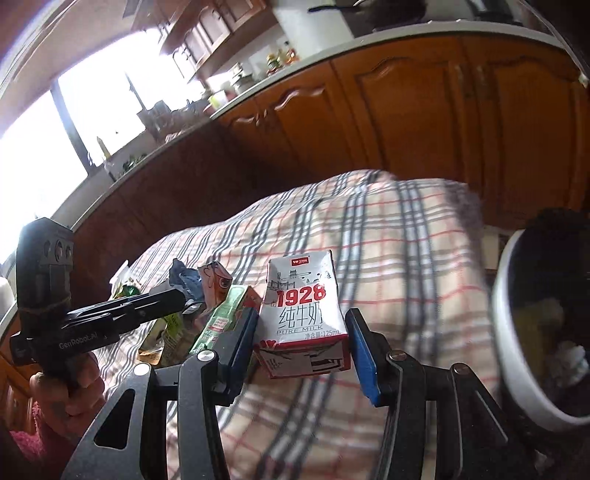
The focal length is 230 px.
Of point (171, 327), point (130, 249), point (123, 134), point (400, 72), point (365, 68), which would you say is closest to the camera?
point (171, 327)

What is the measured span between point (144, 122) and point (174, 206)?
80.9 centimetres

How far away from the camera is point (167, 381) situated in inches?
2.42

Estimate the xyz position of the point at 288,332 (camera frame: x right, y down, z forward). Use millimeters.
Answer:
(-5, 36, 99)

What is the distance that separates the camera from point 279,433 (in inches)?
5.30

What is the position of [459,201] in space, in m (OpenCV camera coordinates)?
(0.214, -0.069, 0.242)

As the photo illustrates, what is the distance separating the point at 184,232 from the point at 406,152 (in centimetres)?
77.2

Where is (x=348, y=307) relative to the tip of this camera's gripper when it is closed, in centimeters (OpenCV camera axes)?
(4.4, 1.3, 7.3)

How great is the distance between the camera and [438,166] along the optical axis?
64.7 centimetres

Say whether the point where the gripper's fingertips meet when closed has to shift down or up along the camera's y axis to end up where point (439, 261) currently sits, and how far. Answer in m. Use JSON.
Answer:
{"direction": "up", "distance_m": 0.029}

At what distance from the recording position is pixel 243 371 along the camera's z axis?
7.8 centimetres

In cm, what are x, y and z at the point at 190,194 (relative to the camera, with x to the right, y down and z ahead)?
(-64.9, -35.4, 122.5)

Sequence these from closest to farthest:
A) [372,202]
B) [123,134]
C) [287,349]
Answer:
[287,349]
[372,202]
[123,134]

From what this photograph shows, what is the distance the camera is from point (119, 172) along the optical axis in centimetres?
115.5

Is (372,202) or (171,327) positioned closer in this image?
(171,327)

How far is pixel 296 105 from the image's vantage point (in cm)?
81.4

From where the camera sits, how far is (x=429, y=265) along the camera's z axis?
0.626 ft

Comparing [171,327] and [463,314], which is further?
[171,327]

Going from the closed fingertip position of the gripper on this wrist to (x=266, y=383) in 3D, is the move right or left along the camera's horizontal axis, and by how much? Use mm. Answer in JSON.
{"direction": "left", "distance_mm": 29}

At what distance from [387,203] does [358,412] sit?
0.25 meters

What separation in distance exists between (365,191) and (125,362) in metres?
0.50

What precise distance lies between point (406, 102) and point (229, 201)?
1.17 metres

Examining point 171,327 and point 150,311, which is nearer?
point 150,311

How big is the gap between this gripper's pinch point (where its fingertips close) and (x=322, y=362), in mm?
34

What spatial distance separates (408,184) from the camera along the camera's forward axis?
0.967 ft

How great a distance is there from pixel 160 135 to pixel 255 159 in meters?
0.81

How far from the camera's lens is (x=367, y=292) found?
0.20 metres
